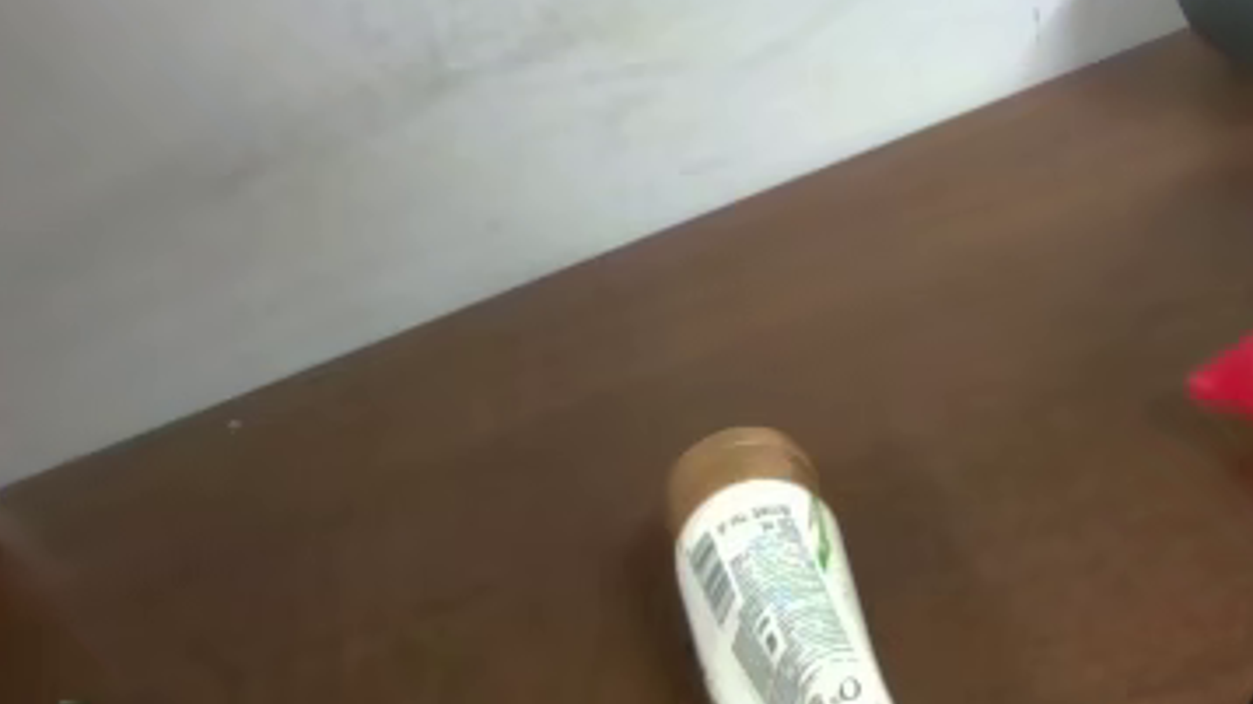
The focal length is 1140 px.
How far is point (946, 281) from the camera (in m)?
0.470
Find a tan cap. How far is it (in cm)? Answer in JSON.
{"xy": [736, 457], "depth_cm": 33.3}
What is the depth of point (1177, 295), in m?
0.399
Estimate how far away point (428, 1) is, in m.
0.570
